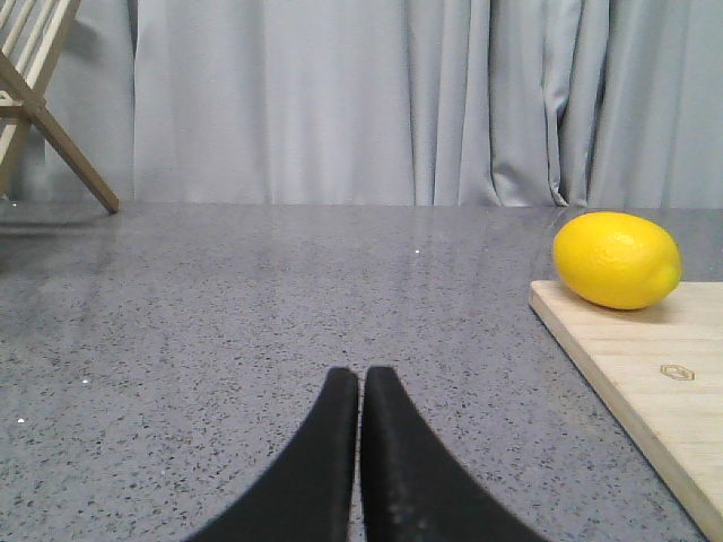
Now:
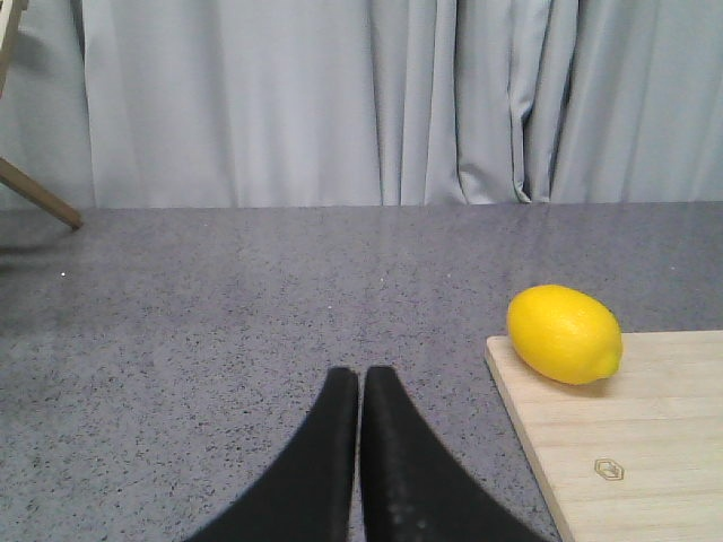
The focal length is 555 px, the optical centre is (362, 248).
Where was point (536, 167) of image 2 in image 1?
[572, 169]
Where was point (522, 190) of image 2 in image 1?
[558, 191]
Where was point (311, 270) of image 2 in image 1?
[344, 244]
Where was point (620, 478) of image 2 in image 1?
[691, 378]
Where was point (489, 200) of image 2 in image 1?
[524, 203]
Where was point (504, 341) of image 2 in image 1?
[550, 283]
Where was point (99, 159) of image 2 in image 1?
[141, 150]
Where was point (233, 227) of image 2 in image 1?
[266, 215]
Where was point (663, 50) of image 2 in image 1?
[696, 53]
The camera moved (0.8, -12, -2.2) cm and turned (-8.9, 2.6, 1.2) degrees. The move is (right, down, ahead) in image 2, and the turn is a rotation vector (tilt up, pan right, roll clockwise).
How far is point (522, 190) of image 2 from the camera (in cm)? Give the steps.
In image 1: (558, 191)
Lens distortion: small
With the camera's turn undone = (558, 191) rotated by (8.9, -2.6, -1.2) degrees = (533, 99)
Disparity in y = 99 - 190 = -91 px
Pixels from centre = 99 - 248 = -149 px
Depth = (focal length * move down - pixels from centre * move ahead) / disparity = (555 * (-12) - (-149) * (-2.2)) / (-91) = (-6660 - 327.8) / (-91) = -6987.8 / (-91) = 76.8 cm
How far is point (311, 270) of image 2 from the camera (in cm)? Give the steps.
In image 1: (344, 244)
Lens distortion: small
With the camera's turn undone = (344, 244) rotated by (8.9, -2.6, -1.2) degrees = (317, 158)
Disparity in y = 158 - 270 = -112 px
Pixels from centre = 158 - 248 = -90 px
Depth = (focal length * move down - pixels from centre * move ahead) / disparity = (555 * (-12) - (-90) * (-2.2)) / (-112) = (-6660 - 198) / (-112) = -6858 / (-112) = 61.2 cm
